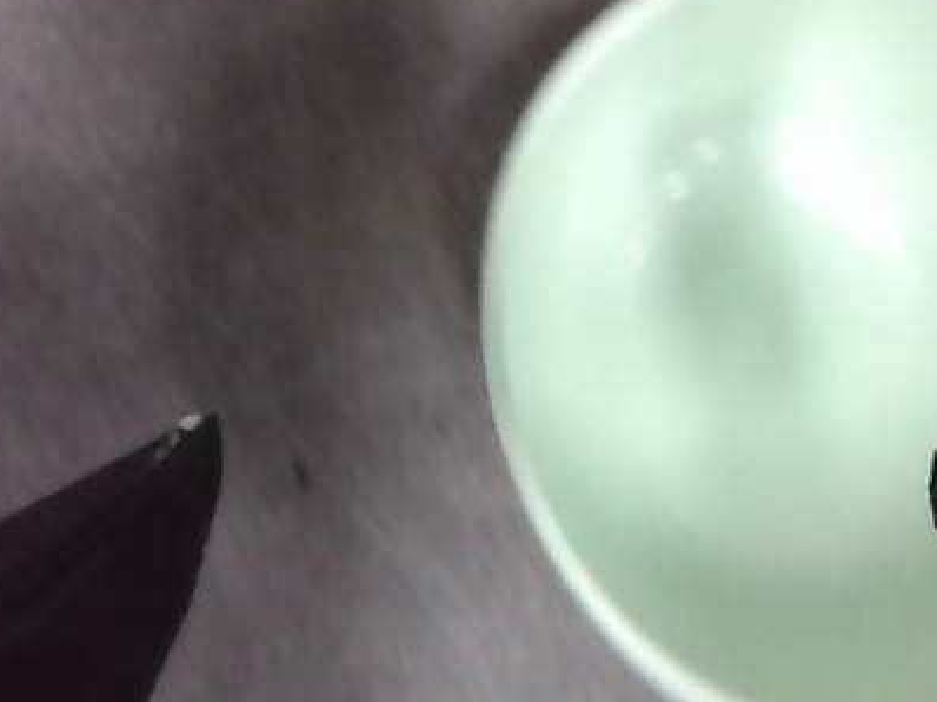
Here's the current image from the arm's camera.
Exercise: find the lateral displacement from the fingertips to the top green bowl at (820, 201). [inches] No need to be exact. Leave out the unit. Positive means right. 2
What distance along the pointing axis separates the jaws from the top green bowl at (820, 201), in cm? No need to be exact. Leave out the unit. 12
